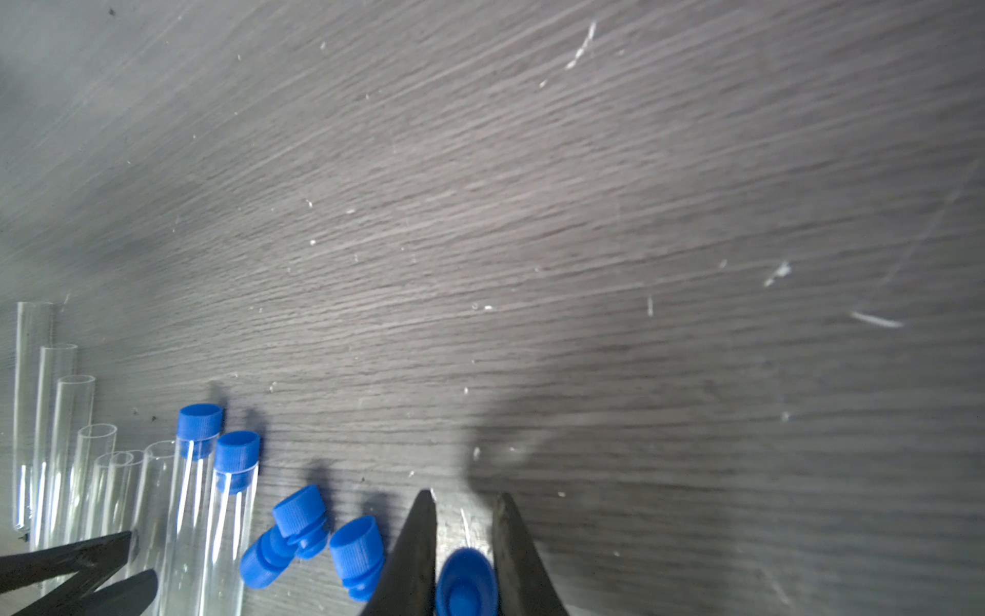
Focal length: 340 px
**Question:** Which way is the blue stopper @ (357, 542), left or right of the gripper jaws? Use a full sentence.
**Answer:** From the hand's current position, the blue stopper @ (357, 542) is to the left.

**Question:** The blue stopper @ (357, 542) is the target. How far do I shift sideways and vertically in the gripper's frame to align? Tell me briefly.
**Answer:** Go 0.039 meters left and 0.025 meters down.

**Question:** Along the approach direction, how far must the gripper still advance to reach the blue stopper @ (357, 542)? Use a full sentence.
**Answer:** Along the tool axis, the blue stopper @ (357, 542) sits beyond the tool tip by 0.006 meters.

